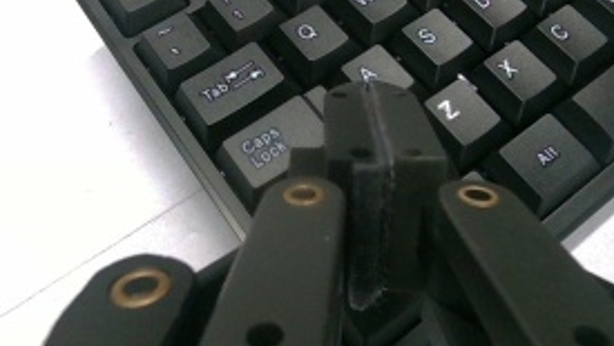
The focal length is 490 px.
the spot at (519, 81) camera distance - 112 millimeters
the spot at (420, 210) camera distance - 78 millimeters
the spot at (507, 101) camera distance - 111 millimeters
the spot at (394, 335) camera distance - 94 millimeters
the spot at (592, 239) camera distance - 114 millimeters
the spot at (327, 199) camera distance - 72 millimeters
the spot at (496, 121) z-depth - 108 millimeters
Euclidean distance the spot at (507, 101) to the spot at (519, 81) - 6 millimeters
